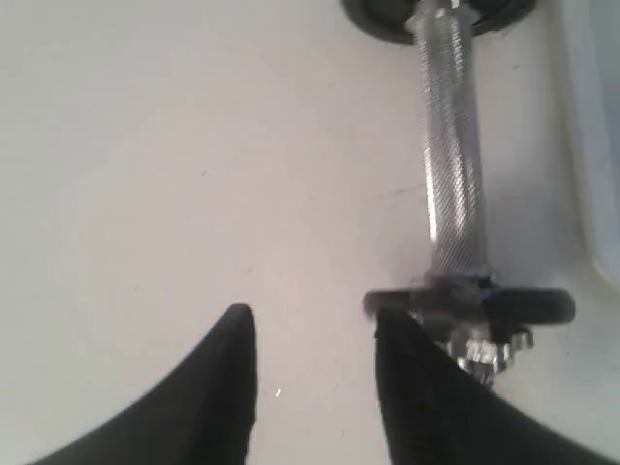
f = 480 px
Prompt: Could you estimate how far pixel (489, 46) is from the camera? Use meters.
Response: 0.262 meters from the camera.

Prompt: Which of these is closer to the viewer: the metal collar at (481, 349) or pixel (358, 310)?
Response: The metal collar at (481, 349) is nearer the lens.

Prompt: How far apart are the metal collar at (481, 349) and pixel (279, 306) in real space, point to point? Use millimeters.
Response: I get 130 millimeters.

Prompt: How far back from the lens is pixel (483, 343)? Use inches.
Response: Its depth is about 8.0 inches.

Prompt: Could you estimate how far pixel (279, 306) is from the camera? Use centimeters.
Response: Pixel (279, 306) sits about 29.7 centimeters away.

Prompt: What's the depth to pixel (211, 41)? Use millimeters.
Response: That's 310 millimeters.

